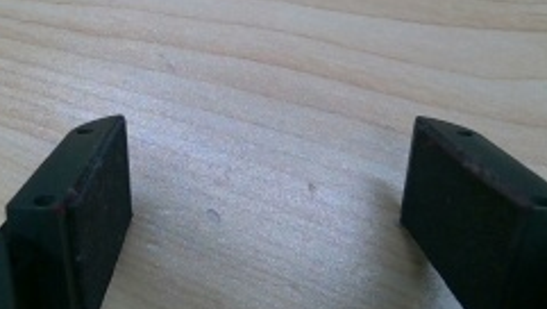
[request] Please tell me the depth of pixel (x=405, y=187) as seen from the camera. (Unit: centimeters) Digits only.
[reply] 10.6
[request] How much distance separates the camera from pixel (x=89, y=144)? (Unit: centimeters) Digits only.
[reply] 7.6
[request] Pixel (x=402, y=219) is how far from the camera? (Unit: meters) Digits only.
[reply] 0.107
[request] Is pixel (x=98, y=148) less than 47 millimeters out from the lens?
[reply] no
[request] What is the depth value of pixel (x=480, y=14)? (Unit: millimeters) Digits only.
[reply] 136
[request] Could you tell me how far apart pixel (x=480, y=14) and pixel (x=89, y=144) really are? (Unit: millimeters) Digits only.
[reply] 110
